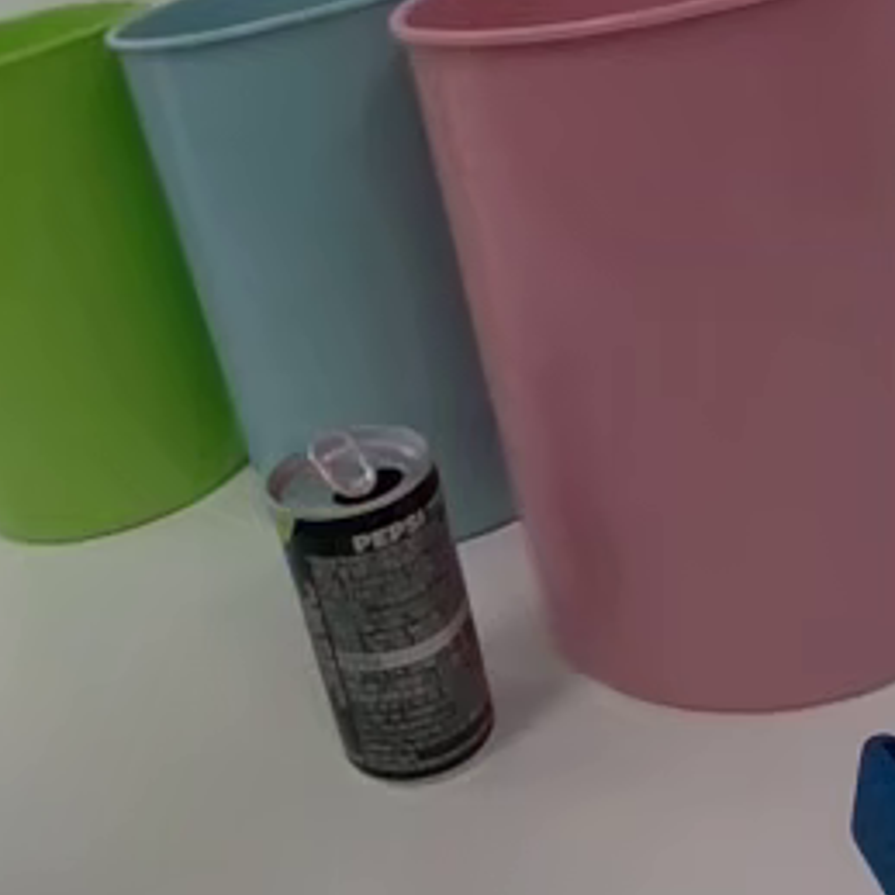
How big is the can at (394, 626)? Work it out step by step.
Real span ≈ 11.2 cm
Edges: (339, 434), (436, 772)
Span in pixels = sqrt((436 - 339)^2 + (772 - 434)^2) = 352 px
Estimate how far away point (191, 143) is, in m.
0.513
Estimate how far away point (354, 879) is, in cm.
40.4
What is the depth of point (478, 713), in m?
0.438
